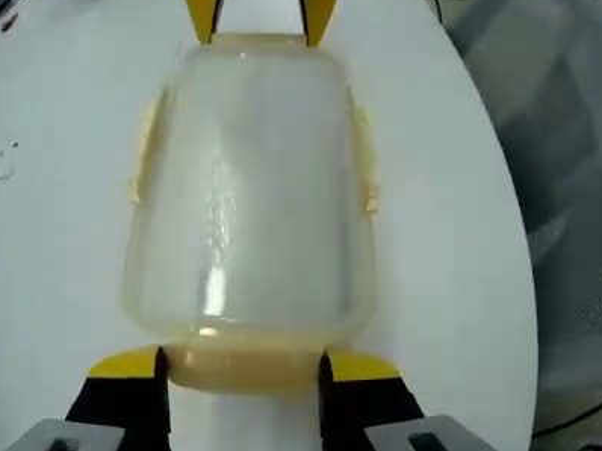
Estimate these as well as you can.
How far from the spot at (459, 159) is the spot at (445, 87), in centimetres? About 9.4 cm, straight-line.
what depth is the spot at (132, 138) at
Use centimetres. Looks like 28.6 cm.
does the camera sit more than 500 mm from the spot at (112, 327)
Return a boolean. False
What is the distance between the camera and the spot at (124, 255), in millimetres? 241 mm.
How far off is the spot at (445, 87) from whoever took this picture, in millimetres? 302 mm or so.
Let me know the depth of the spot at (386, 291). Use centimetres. It's about 22.9 cm away.
